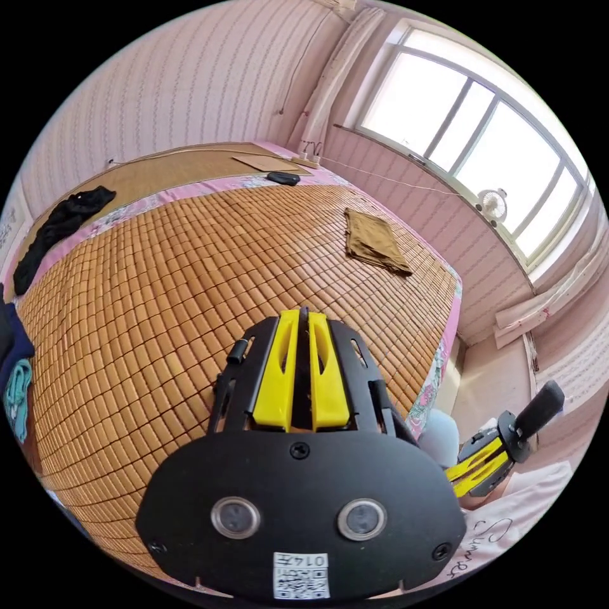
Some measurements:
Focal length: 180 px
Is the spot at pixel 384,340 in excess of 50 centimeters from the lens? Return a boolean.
False

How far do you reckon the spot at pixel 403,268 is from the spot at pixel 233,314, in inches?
19.5 inches

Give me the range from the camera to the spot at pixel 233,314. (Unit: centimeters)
28.5 centimeters

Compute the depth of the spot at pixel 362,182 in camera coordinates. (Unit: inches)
52.2 inches

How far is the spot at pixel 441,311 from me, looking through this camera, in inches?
19.2 inches

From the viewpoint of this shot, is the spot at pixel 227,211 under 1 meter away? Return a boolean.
True

